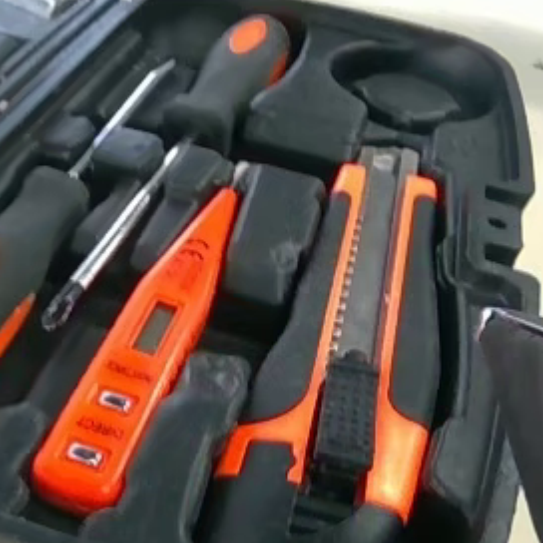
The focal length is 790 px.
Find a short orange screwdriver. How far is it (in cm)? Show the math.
Position in the image: (128, 374)
Opposite edges: (110, 327), (180, 369)
Span in pixels = √((180 - 110)² + (369 - 327)²) = 82 px
True span ≈ 1.8 cm
Depth = focal length × true span / span in pixels = 790 × 1.8 / 82 = 17.3 cm
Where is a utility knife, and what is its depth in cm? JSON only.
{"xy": [358, 354], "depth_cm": 17.4}
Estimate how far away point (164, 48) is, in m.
0.29
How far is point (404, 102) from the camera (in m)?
0.27
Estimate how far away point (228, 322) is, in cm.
19.9
